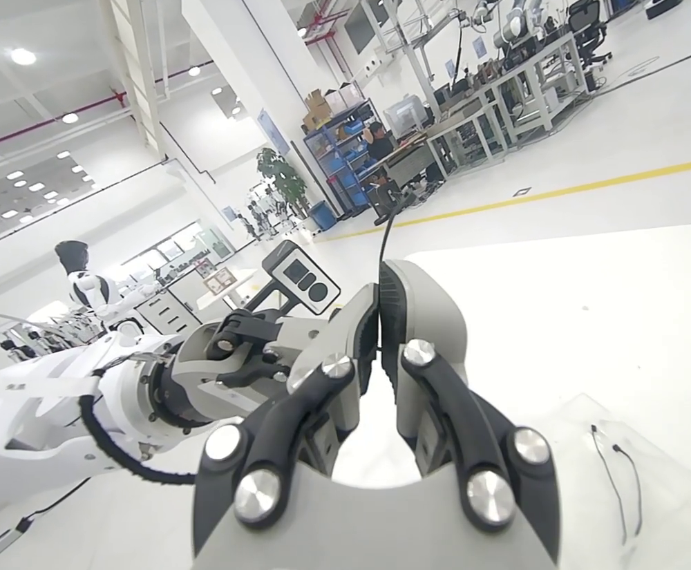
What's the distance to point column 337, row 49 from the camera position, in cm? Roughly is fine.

628

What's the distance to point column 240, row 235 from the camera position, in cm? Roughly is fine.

675

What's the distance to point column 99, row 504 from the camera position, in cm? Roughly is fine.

223

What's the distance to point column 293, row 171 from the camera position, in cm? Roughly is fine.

527

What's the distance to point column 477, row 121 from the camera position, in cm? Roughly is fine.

351

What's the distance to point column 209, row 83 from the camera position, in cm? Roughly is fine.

648

